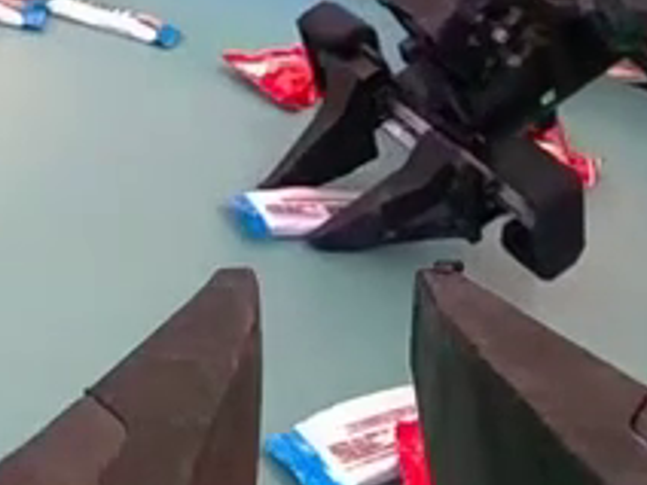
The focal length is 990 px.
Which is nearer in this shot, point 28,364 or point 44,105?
point 28,364

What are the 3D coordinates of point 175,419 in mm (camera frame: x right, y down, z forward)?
(-11, 12, 71)

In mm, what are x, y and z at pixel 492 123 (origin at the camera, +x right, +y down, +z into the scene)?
(77, -55, 459)

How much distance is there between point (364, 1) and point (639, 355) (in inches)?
17.99

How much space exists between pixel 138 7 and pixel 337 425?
408 mm

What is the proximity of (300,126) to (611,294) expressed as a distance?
0.193 metres

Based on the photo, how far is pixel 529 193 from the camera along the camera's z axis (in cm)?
42.7

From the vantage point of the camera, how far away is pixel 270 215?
1.508ft

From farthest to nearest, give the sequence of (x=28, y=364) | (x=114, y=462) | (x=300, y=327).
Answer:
(x=300, y=327) > (x=28, y=364) > (x=114, y=462)

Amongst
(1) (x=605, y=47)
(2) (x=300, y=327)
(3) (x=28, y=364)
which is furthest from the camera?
(1) (x=605, y=47)

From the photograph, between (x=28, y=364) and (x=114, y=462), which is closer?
(x=114, y=462)

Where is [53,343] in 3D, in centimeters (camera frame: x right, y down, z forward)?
(-9.7, 3.6, 35.2)

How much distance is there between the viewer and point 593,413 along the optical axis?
0.075 metres

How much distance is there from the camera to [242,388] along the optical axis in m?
0.084

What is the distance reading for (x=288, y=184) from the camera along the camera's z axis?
488mm

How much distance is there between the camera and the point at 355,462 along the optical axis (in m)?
0.331

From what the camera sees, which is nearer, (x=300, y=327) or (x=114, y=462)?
(x=114, y=462)

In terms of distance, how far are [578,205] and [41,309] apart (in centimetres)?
22.7

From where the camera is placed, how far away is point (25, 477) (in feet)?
0.207

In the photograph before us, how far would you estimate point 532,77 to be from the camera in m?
0.454

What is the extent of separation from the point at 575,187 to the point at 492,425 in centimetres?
35.9

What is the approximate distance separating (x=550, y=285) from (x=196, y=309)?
41.9 centimetres

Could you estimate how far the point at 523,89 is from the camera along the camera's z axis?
456 millimetres
